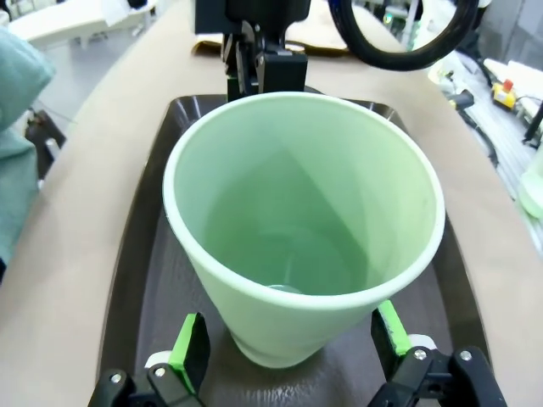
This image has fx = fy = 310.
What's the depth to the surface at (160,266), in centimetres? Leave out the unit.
24.2
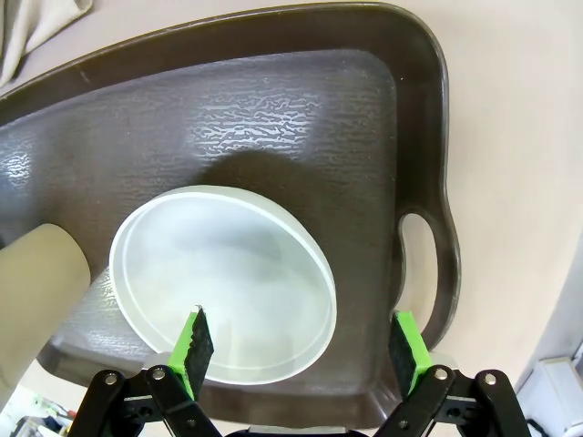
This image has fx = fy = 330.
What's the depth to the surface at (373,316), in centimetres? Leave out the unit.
21.1
